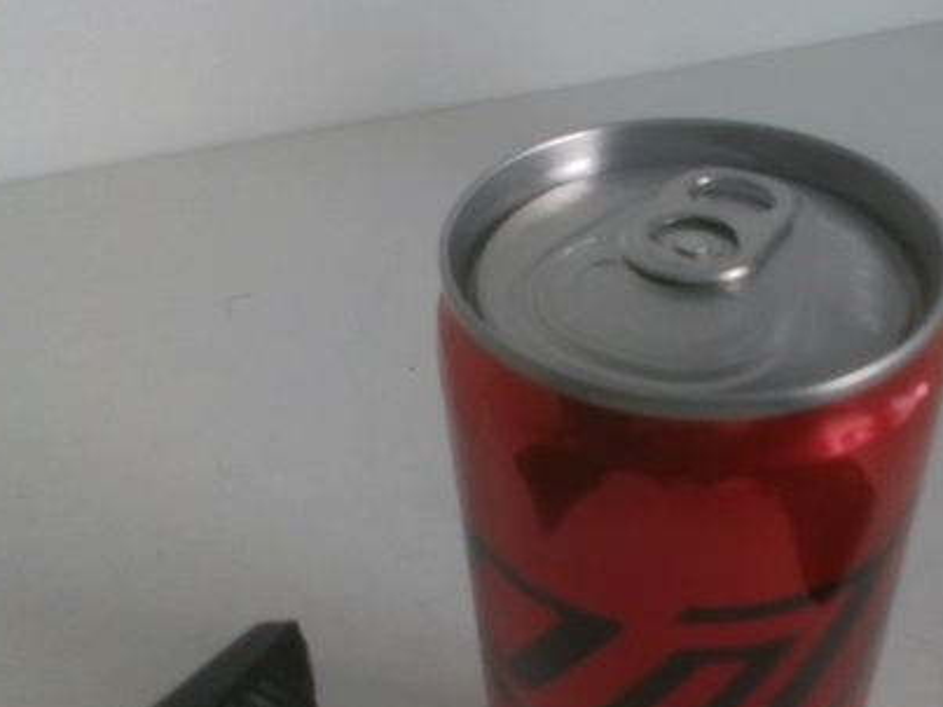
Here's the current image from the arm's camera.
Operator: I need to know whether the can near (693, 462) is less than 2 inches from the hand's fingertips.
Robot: Yes.
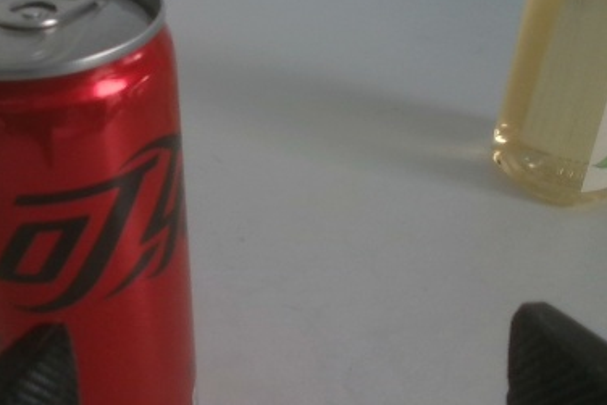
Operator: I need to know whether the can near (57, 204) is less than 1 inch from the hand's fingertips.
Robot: No.
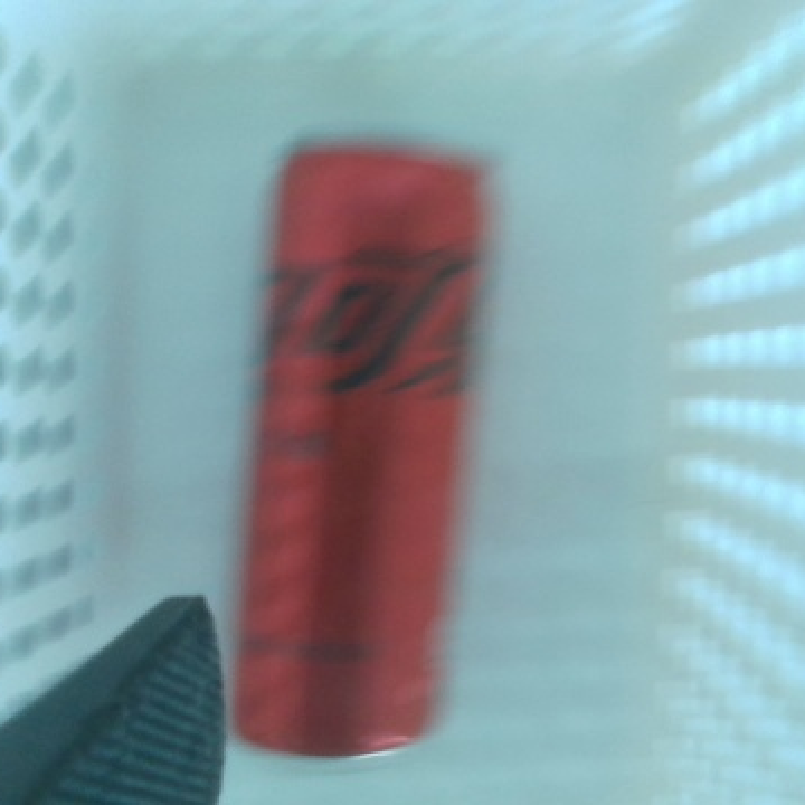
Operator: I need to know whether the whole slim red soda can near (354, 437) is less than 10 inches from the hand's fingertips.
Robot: Yes.
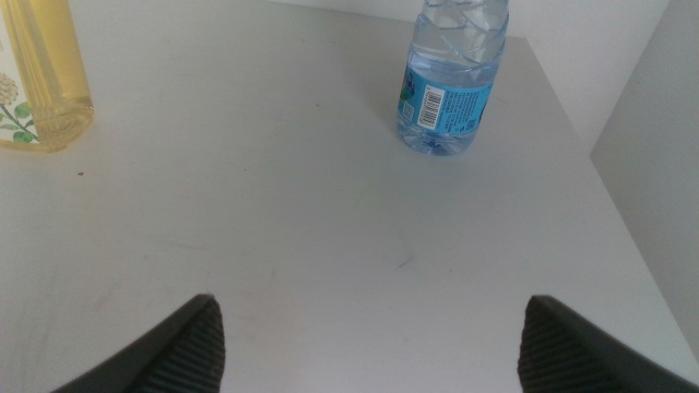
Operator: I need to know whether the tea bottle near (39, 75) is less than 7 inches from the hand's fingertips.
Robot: No.
